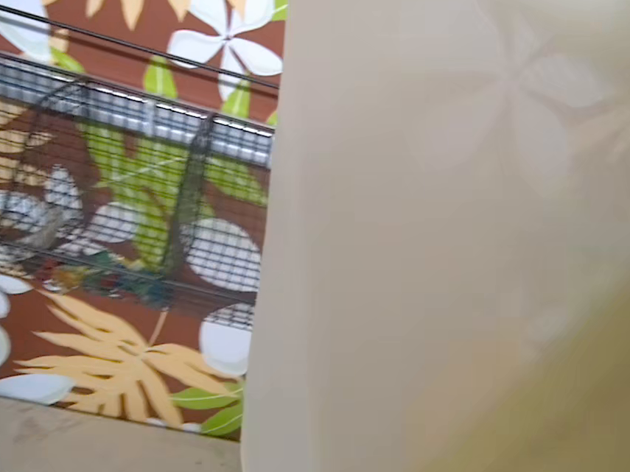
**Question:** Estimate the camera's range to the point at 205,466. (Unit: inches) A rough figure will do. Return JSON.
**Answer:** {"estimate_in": 24}

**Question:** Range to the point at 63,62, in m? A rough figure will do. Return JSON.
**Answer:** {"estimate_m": 0.46}

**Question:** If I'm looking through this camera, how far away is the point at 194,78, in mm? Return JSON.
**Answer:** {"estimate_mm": 461}

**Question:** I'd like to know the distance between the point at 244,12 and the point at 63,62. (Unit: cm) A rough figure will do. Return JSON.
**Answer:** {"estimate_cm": 17}

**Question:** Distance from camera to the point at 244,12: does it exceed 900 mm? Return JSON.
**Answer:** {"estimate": false}

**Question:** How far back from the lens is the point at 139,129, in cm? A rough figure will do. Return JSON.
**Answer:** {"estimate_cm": 46}

